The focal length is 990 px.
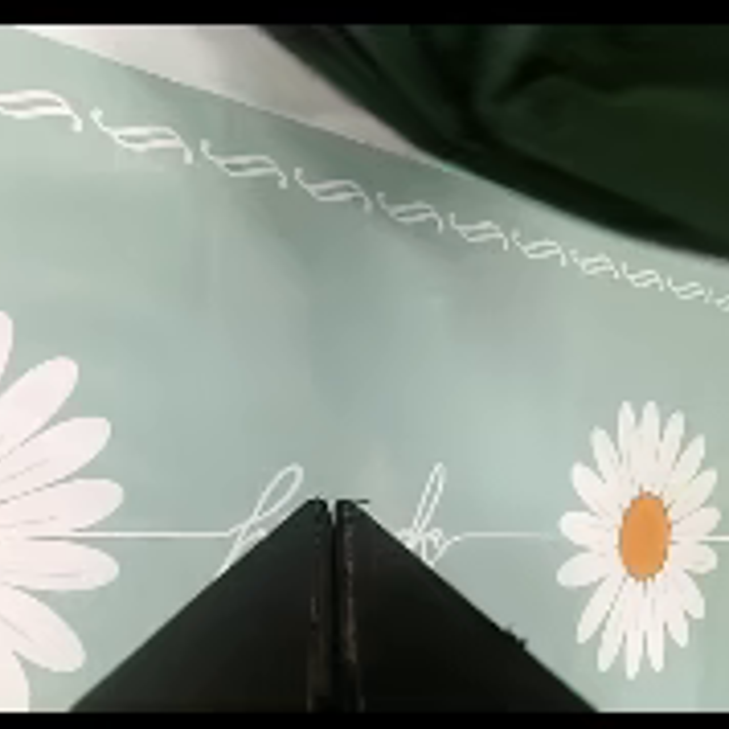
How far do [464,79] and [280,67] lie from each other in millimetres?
75

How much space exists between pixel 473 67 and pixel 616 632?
0.803 ft

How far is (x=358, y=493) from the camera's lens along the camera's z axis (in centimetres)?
33.5

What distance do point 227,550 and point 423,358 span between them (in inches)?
4.01

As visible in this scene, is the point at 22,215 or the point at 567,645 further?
the point at 567,645

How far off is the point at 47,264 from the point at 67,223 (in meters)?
0.013

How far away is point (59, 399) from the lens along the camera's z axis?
0.268 metres

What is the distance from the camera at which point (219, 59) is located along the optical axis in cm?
30.2

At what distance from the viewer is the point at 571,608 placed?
0.407 m

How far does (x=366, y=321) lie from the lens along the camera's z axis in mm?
338

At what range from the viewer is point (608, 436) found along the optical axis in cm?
42.3

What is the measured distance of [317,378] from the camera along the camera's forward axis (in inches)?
12.76

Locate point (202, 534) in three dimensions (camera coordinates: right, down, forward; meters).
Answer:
(-0.049, 0.051, 0.296)

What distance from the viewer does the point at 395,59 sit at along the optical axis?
34.2cm

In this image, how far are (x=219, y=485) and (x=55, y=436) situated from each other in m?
0.055

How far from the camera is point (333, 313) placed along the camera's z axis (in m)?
0.329

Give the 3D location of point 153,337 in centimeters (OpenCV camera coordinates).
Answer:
(-6.1, -0.8, 28.6)

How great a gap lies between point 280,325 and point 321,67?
0.287ft

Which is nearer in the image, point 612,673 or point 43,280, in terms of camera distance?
point 43,280

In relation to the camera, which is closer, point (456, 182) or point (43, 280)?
point (43, 280)

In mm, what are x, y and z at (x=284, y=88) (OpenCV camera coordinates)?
(-26, -89, 317)
